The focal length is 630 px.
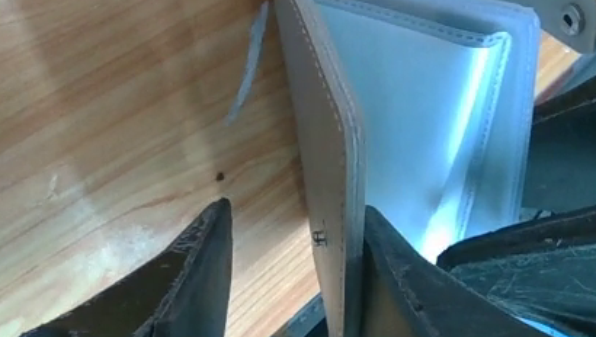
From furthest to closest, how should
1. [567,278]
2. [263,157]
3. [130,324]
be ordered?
[263,157]
[567,278]
[130,324]

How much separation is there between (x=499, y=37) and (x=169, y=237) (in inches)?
3.97

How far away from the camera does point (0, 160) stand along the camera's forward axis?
129mm

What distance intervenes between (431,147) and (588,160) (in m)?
0.05

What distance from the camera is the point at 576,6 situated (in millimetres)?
192

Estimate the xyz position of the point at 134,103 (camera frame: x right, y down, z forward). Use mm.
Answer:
(-38, -15, 146)

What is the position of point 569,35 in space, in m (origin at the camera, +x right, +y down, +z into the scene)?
(0.086, -0.042, 0.198)

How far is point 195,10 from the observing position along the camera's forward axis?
146 millimetres

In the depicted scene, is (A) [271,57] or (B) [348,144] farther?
(A) [271,57]

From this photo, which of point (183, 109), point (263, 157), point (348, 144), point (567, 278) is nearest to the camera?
point (348, 144)

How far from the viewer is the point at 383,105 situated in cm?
14.4

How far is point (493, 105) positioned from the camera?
0.439ft

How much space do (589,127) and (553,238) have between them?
0.04 meters

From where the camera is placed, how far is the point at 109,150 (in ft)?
0.48

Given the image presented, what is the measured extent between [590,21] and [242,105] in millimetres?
110

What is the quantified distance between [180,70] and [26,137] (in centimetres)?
3.9

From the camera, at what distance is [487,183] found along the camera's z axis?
0.480ft

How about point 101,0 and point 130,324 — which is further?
point 101,0

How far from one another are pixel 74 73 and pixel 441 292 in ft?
0.28

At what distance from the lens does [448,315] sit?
0.281 feet

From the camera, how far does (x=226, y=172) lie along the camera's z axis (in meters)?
0.18

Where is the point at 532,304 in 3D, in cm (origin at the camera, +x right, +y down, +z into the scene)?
(5.4, 3.1, 14.5)

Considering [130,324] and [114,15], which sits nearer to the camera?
[130,324]
